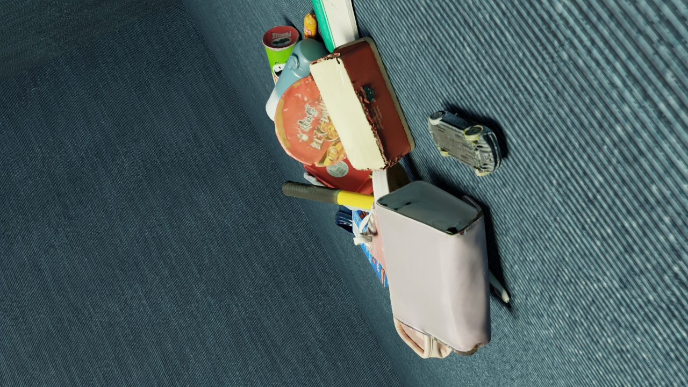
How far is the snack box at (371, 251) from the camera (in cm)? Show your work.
Edge pixels: (368, 211), (384, 286)
Actual size parallel to the image plane ≈ 15.5 cm
Apparent size = √((384 - 368)² + (286 - 211)²) = 77 px
Focal length ≈ 490 px
Distance = focal length × actual size / apparent size = 490 × 15.5 / 77 = 98.6 cm
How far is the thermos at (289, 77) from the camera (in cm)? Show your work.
Edge pixels: (321, 43), (266, 110)
Actual size parallel to the image plane ≈ 16.0 cm
Apparent size = √((321 - 266)² + (110 - 43)²) = 87 px
Distance = focal length × actual size / apparent size = 490 × 16.0 / 87 = 90.1 cm
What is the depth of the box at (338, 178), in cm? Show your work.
Edge pixels: (303, 166), (372, 180)
Actual size parallel to the image plane ≈ 14.3 cm
Apparent size = √((372 - 303)² + (180 - 166)²) = 70 px
Distance = focal length × actual size / apparent size = 490 × 14.3 / 70 = 100.1 cm
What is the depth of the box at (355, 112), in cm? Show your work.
Edge pixels: (338, 46), (387, 166)
Actual size parallel to the image plane ≈ 17.7 cm
Apparent size = √((387 - 338)² + (166 - 46)²) = 130 px
Distance = focal length × actual size / apparent size = 490 × 17.7 / 130 = 66.7 cm
